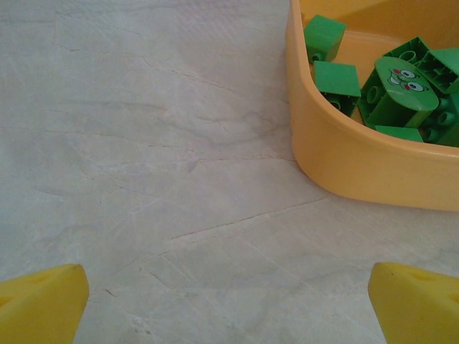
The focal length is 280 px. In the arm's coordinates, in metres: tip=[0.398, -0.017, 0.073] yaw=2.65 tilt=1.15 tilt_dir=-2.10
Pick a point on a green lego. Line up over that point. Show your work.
Green lego: pixel (324, 32)
Going straight down, the gripper lands at: (217, 318)
Offset right in the picture ≈ 0.090 m
Offset up in the picture ≈ 0.224 m
Picture right, in the arm's axes = (cos(yaw), sin(yaw)) = (cos(2.65), sin(2.65)) = (-0.882, 0.472)
Picture up, in the arm's axes = (-sin(yaw), cos(yaw)) = (-0.472, -0.882)
Move = offset right × picture right + offset up × picture up = 0.090 × (-0.882, 0.472) + 0.224 × (-0.472, -0.882) = (-0.185, -0.155) m
New position = tip + move = (0.398, -0.017) + (-0.185, -0.155) = (0.213, -0.172) m
Length of the move = √((-0.185)² + (-0.155)²) = 0.241 m
Lined up before the move (within 0.02 m)? 0.241 ≥ 0.02, so no
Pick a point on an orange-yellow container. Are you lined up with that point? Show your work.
Orange-yellow container: pixel (359, 163)
Going straight down, the gripper lands at: (217, 318)
Offset right in the picture ≈ 0.068 m
Offset up in the picture ≈ 0.061 m
Picture right, in the arm's axes = (cos(yaw), sin(yaw)) = (cos(2.65), sin(2.65)) = (-0.882, 0.472)
Picture up, in the arm's axes = (-sin(yaw), cos(yaw)) = (-0.472, -0.882)
Move = offset right × picture right + offset up × picture up = 0.068 × (-0.882, 0.472) + 0.061 × (-0.472, -0.882) = (-0.089, -0.022) m
New position = tip + move = (0.398, -0.017) + (-0.089, -0.022) = (0.309, -0.039) m
Length of the move = √((-0.089)² + (-0.022)²) = 0.092 m
Lined up (within 0.02 m)? 0.092 ≥ 0.02, so no
